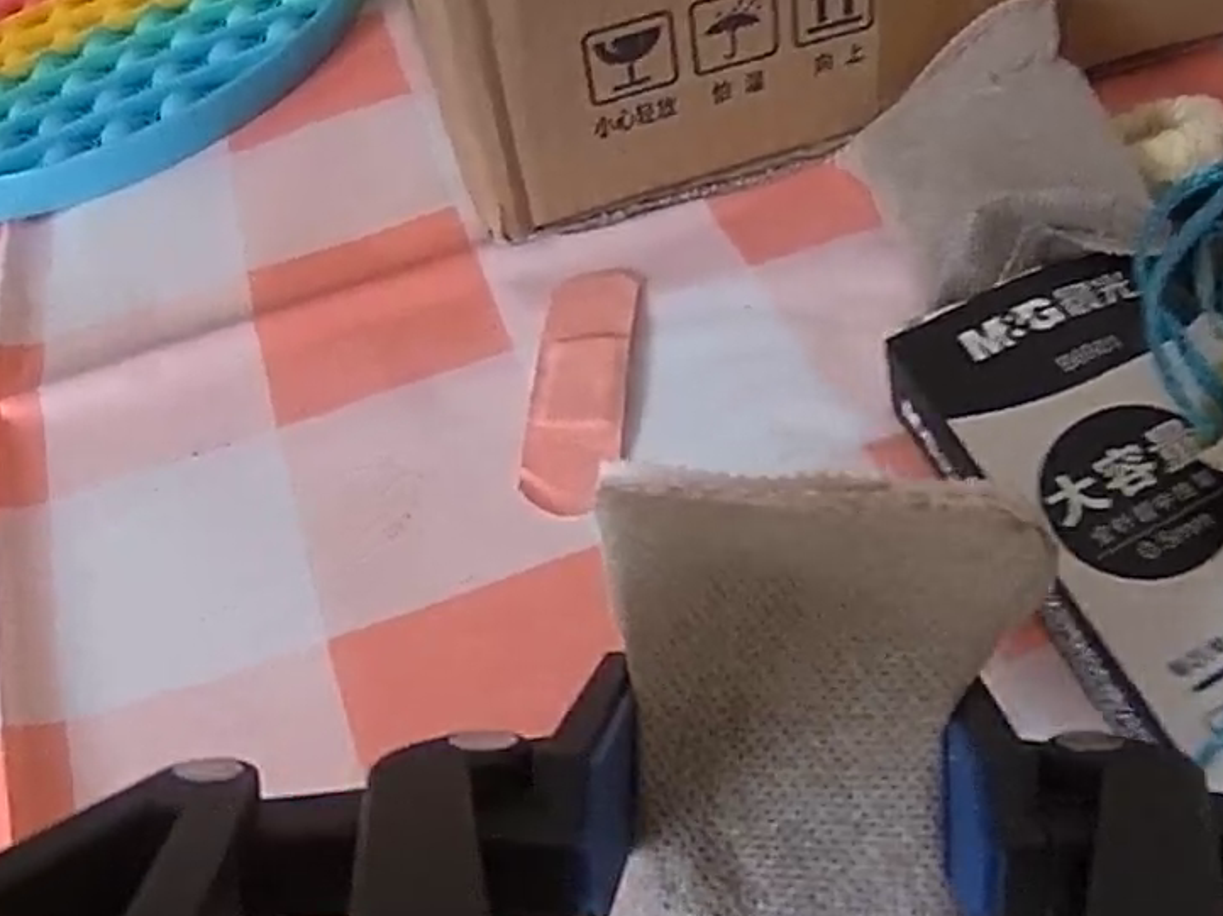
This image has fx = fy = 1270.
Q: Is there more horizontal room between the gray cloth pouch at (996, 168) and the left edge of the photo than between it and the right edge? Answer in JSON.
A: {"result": "yes"}
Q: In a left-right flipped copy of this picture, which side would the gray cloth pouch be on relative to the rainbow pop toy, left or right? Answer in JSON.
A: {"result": "left"}
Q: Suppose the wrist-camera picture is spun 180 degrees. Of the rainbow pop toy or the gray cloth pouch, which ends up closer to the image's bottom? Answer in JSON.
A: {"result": "the rainbow pop toy"}
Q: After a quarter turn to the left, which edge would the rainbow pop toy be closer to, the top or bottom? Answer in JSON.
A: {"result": "bottom"}
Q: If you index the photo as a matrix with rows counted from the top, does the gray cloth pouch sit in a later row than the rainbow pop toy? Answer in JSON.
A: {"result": "yes"}
